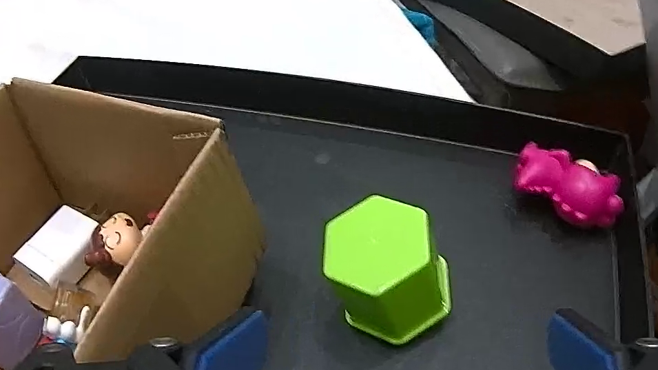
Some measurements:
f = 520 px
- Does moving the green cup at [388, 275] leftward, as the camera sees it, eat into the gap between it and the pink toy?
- no
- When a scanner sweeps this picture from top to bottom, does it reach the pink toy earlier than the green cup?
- yes
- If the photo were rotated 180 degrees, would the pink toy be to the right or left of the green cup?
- left
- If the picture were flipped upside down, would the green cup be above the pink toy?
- yes
